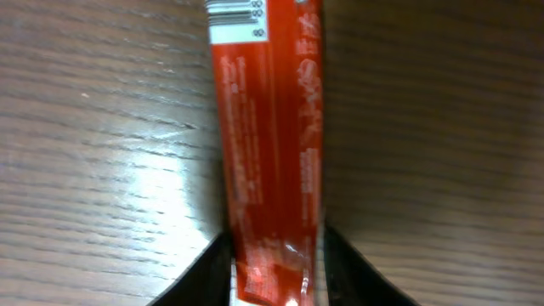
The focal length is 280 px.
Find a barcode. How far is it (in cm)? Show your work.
Pixel: (239, 22)
Edge pixels: (209, 22), (266, 19)
Size in pixels = sqrt((266 - 209)^2 + (22 - 19)^2) = 57 px
Real size: about 1.4 cm
Distance = focal length * real size / size in pixels = 280 * 1.4 / 57 = 6.9 cm
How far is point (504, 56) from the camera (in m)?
0.079
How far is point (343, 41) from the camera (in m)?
0.076
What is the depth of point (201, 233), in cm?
9.3
